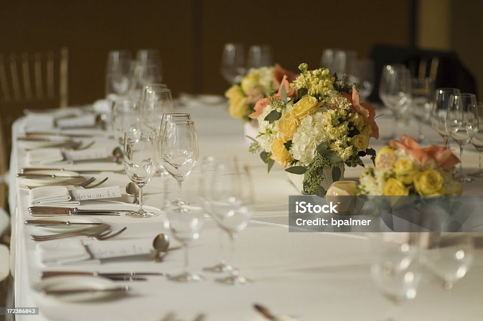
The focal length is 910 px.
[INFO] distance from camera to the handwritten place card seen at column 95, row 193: 85.6in
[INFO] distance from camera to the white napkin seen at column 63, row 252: 70.1in
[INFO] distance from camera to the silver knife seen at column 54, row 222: 76.9in
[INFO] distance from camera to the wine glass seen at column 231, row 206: 66.1in
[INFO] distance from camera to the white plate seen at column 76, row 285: 65.2in
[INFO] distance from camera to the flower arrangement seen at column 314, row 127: 81.3in
